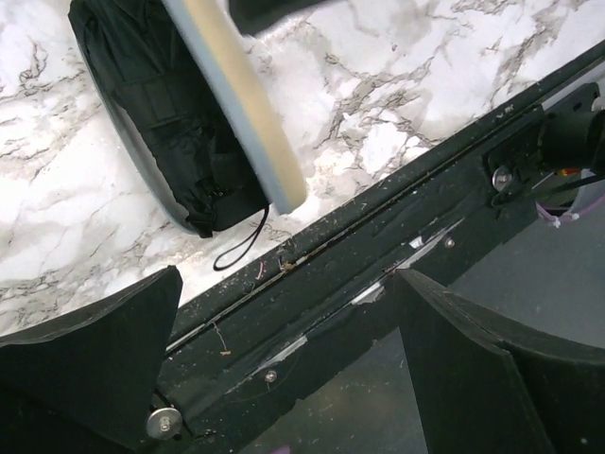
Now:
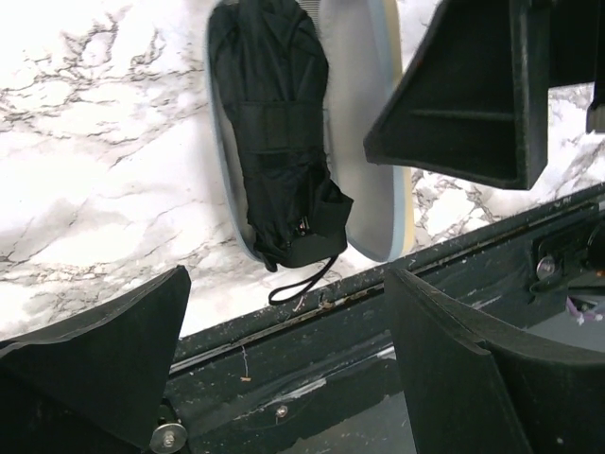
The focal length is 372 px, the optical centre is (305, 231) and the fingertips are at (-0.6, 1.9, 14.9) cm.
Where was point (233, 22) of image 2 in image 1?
[88, 11]
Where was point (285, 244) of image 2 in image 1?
[206, 208]
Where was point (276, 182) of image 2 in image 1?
[176, 150]
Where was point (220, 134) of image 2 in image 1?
[120, 124]
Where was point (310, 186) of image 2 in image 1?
[208, 146]
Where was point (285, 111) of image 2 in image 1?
[164, 82]
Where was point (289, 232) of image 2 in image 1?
[206, 195]
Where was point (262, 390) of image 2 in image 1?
[245, 360]
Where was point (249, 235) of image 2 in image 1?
[180, 212]
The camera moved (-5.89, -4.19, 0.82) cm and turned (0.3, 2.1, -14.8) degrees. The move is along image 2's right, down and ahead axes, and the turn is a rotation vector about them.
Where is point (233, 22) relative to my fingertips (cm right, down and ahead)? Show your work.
Same point in image 1: (88, 11)
Lens distortion: small
Corrected for the turn = (88, 11) rotated by (-0.3, -2.1, 14.8) degrees = (135, -41)
Shift in x = 135 - 233 = -98 px
Pixels from centre = 135 - 305 = -170 px
Depth = (focal length · move right - pixels from centre · move ahead) / shift = (372 · (-5.89) - (-170) · 0.82) / (-98) = (-2191.08 - (-139.4)) / (-98) = -2051.68 / (-98) = 20.9 cm
Right of the camera ≈ -4.1 cm
Down from the camera ≈ -11.9 cm
From the fingertips = (right, down, depth) - fingertips = (-4.1, -11.9, 20.9) - (-0.6, 1.9, 14.9) = (-3.5, -13.8, 6.0) cm
Would closing now pinch that exact spot? no
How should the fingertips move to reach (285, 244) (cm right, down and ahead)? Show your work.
Same point in image 1: (206, 208)
Lens distortion: small
Corrected for the turn = (206, 208) rotated by (-0.3, -2.1, 14.8) degrees = (200, 183)
Shift in x = 200 - 285 = -85 px
Pixels from centre = 200 - 305 = -105 px
Depth = (focal length · move right - pixels from centre · move ahead) / shift = (372 · (-5.89) - (-105) · 0.82) / (-85) = (-2191.08 - (-86.1)) / (-85) = -2104.98 / (-85) = 24.8 cm
Right of the camera = (x - centre x) · depth / focal length = (285 - 305) · 24.8 / 372 = -1.3 cm
Down from the camera = (y - centre y) · depth / focal length = (244 - 231) · 24.8 / 372 = 0.9 cm
From the fingertips = (right, down, depth) - fingertips = (-1.3, 0.9, 24.8) - (-0.6, 1.9, 14.9) = (-0.7, -1.0, 9.9) cm
Would closing now pinch that exact spot? no
